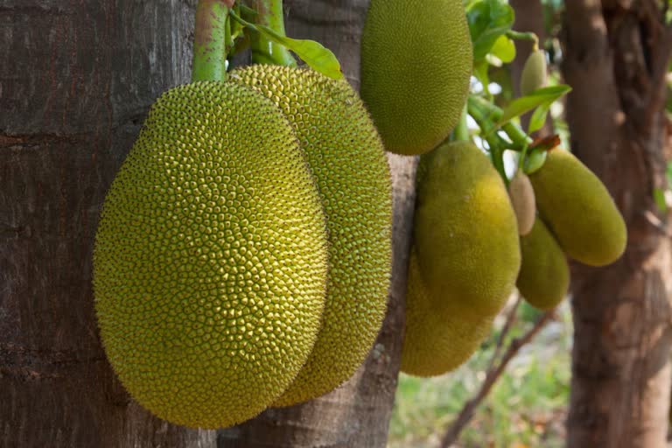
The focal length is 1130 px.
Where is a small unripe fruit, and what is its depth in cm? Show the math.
Pixel: (578, 210)
Edge pixels: (546, 158), (612, 262)
Apparent size = sqrt((612 - 546)^2 + (262 - 158)^2) = 123 px
True size ≈ 18.9 cm
Distance = focal length * true size / apparent size = 1130 * 18.9 / 123 = 173.6 cm
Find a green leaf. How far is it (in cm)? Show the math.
Pixel: (301, 49)
Edge pixels: (231, 13), (342, 72)
Apparent size = sqrt((342 - 231)^2 + (72 - 13)^2) = 126 px
True size ≈ 14.1 cm
Distance = focal length * true size / apparent size = 1130 * 14.1 / 126 = 126.5 cm
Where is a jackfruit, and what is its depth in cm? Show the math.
Pixel: (212, 258)
Edge pixels: (201, 426), (220, 82)
Apparent size = sqrt((220 - 201)^2 + (426 - 82)^2) = 345 px
True size ≈ 34.5 cm
Distance = focal length * true size / apparent size = 1130 * 34.5 / 345 = 113.0 cm
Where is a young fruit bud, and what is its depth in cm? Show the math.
Pixel: (522, 202)
Edge pixels: (519, 171), (527, 234)
Apparent size = sqrt((527 - 519)^2 + (234 - 171)^2) = 64 px
True size ≈ 9.2 cm
Distance = focal length * true size / apparent size = 1130 * 9.2 / 64 = 162.4 cm
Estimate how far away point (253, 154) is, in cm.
117.2
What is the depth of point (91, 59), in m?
1.230
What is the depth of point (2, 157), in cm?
120.6
